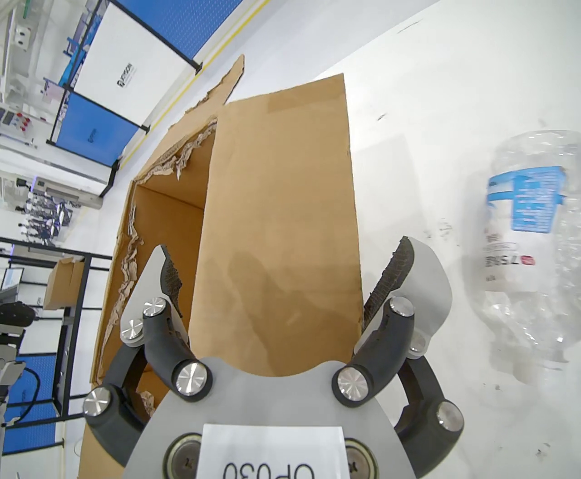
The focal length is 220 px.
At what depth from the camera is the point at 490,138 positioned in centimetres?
19.3

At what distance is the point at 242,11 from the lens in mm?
2070

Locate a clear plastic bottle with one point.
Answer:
(527,227)

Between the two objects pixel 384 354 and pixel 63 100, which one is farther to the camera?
pixel 63 100

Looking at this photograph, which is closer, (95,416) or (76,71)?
(95,416)

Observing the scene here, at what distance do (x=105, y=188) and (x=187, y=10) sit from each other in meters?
3.285

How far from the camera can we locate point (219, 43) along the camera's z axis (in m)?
2.354

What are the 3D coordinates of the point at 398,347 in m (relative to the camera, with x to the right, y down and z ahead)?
(0.041, 0.036, 0.067)

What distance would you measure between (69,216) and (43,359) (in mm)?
2714

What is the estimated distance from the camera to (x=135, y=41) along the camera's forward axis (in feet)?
7.652

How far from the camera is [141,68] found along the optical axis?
2626 millimetres

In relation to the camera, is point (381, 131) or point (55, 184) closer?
point (381, 131)

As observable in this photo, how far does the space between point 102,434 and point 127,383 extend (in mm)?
14

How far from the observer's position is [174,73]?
8.806 feet

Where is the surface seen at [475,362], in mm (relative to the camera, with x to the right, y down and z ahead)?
(175, 109, 168)

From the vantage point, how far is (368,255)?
9.83 inches

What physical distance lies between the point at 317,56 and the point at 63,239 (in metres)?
5.240

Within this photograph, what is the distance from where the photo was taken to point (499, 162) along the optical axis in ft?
0.607
